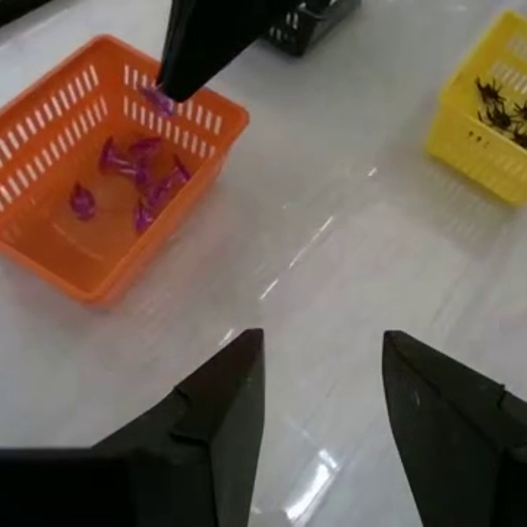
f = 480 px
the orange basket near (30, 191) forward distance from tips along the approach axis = 8 inches
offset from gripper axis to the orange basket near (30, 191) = 7 inches left and 0 inches up
